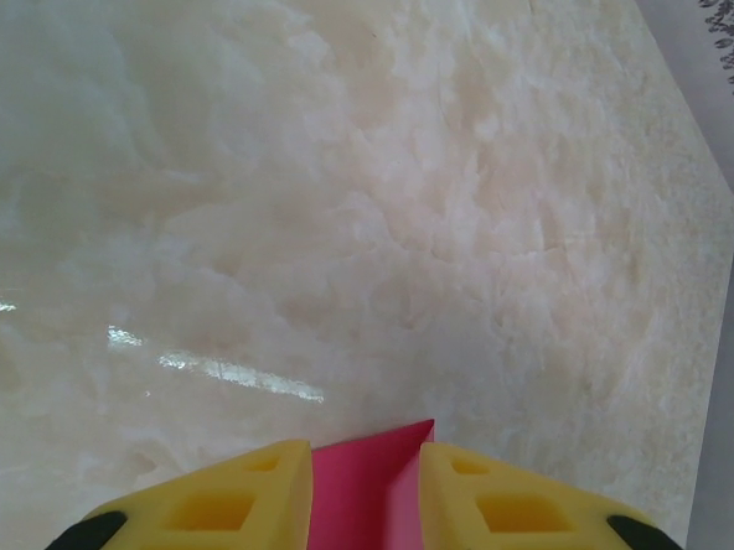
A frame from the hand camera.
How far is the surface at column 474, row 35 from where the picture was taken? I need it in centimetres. 29.6 cm, roughly.
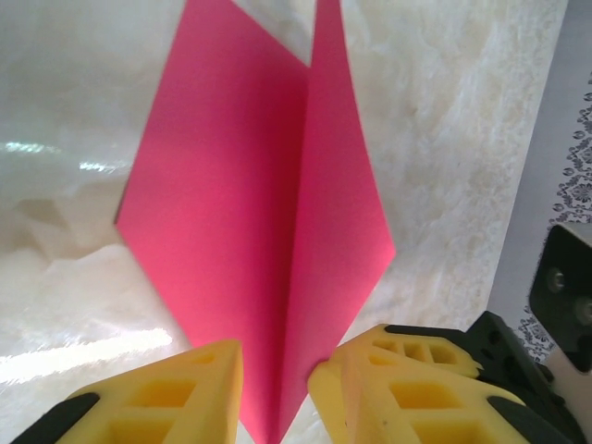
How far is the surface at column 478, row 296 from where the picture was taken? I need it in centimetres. 52.3 cm, roughly.
